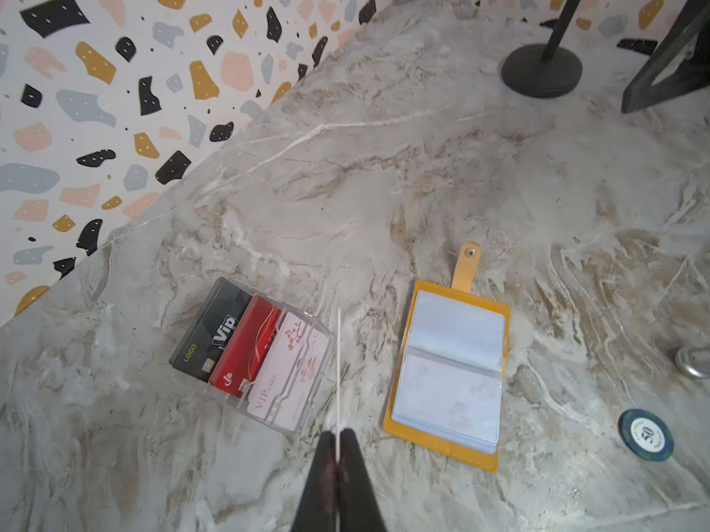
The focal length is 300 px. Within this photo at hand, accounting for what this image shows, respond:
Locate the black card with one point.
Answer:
[211,331]

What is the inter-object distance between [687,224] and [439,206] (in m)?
0.282

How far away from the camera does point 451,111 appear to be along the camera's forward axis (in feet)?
1.624

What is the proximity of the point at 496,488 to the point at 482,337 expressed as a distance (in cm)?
12.5

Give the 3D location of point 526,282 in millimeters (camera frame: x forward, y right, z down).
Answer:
(356, 194, 18)

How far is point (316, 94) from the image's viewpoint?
53.2 centimetres

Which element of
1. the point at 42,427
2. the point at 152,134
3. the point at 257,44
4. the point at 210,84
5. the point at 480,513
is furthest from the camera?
the point at 257,44

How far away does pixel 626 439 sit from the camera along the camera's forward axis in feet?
0.917

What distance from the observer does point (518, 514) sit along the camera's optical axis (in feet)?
0.843

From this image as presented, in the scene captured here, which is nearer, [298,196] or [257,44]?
[298,196]

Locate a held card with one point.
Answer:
[338, 368]

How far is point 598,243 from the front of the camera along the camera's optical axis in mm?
376

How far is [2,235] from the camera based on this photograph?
330mm

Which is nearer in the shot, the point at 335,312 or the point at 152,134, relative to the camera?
the point at 335,312

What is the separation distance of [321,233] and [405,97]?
280 millimetres

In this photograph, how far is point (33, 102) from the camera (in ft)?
1.007

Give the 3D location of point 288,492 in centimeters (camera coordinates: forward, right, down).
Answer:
(26.6, -6.2, 19.6)

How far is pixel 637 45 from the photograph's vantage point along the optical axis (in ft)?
1.927

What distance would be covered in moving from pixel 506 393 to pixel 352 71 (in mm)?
537

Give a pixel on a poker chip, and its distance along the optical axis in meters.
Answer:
(646, 435), 0.281 meters
